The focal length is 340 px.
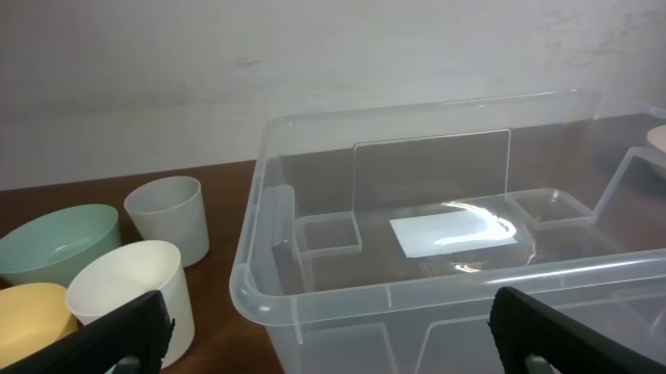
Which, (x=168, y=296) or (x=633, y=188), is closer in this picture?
(x=168, y=296)

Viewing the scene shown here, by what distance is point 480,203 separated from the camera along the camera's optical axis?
43.2cm

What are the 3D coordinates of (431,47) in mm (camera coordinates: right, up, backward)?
(166, 241, -576)

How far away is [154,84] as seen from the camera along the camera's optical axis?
0.553 metres

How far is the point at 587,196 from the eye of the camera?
1.297 feet

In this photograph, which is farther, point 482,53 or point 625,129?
point 482,53

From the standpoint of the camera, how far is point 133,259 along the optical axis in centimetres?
28.1

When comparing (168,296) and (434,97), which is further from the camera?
(434,97)

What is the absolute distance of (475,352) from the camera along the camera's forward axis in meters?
0.191

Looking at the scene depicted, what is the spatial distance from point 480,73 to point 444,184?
302 millimetres

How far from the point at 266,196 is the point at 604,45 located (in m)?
0.702

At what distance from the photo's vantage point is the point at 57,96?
21.41 inches

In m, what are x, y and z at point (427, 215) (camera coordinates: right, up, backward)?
(0.114, -0.034, -0.417)

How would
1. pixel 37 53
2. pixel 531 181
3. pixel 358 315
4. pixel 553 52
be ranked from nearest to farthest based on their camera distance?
pixel 358 315 → pixel 531 181 → pixel 37 53 → pixel 553 52

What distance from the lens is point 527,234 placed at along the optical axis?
1.226 feet

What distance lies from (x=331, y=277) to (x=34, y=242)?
1.154 ft

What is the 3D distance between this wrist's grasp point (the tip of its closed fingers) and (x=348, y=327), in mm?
67

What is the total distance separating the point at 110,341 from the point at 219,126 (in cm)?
56.7

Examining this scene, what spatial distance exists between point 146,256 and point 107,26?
42.2 cm

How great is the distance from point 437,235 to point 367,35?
35.7 cm

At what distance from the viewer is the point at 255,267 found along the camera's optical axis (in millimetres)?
186

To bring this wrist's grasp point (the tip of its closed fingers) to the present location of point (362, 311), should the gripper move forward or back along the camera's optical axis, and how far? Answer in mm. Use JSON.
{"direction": "forward", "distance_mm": 51}

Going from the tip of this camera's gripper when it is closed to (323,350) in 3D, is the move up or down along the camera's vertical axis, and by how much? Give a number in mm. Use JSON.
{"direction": "down", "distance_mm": 46}

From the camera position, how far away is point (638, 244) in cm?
33.4

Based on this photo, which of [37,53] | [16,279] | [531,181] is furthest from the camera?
[37,53]

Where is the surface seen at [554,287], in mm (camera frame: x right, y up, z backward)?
(100, -45, -153)

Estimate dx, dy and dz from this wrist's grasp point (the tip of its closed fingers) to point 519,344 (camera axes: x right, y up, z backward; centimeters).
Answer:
(4.7, -0.5, 1.3)
